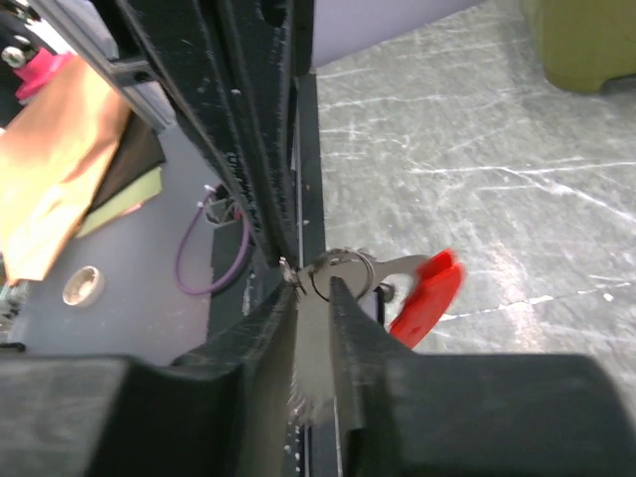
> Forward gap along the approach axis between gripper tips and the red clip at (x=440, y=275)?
1 inch
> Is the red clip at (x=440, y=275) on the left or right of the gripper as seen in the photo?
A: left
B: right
B
